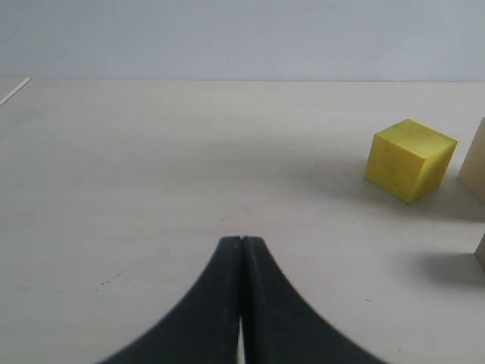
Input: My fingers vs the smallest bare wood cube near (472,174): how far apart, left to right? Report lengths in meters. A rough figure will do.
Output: Right: 0.26 meters.
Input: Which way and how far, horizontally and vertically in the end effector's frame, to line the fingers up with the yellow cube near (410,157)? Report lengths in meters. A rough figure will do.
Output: Right: 0.17 meters / down: 0.05 meters.
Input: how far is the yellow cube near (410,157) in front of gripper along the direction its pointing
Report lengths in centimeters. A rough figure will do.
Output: 25 centimeters.
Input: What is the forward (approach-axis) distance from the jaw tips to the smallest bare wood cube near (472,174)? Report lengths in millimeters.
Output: 290 millimeters.
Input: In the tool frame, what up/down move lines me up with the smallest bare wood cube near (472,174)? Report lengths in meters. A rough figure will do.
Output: Down: 0.09 meters.
